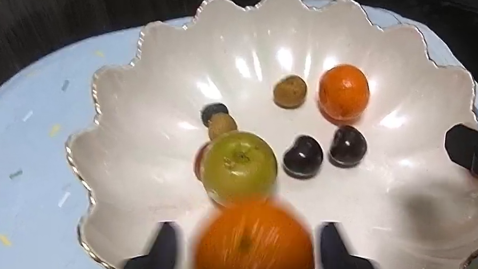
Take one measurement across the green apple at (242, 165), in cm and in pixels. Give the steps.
Actual span ≈ 5.0 cm
Endpoints: (196, 175), (275, 158)
Apparent span = √((275 − 196)² + (175 − 158)²) = 81 px
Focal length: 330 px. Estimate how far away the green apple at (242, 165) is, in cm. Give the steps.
Distance from the camera = focal length × actual span ÷ apparent span = 330 × 5.0 ÷ 81 = 20.4 cm
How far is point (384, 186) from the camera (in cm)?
22.5
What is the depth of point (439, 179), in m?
0.207
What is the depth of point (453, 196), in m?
0.188
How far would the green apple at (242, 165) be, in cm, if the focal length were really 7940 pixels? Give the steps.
Distance from the camera = focal length × actual span ÷ apparent span = 7940 × 5.0 ÷ 81 = 490.1 cm
